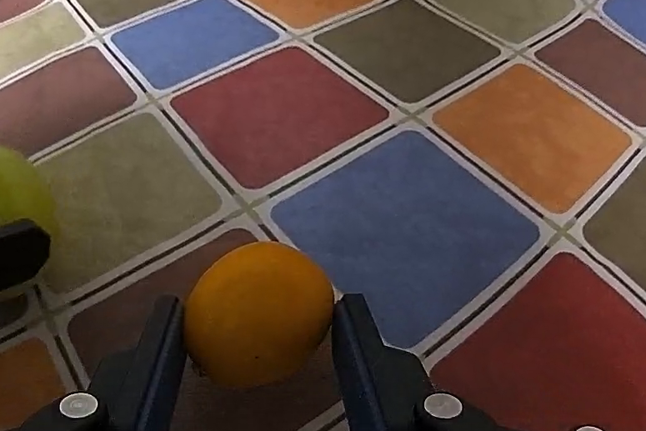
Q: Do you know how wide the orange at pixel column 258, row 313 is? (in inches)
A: about 1.2 in
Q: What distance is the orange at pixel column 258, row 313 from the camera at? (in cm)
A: about 10.4 cm
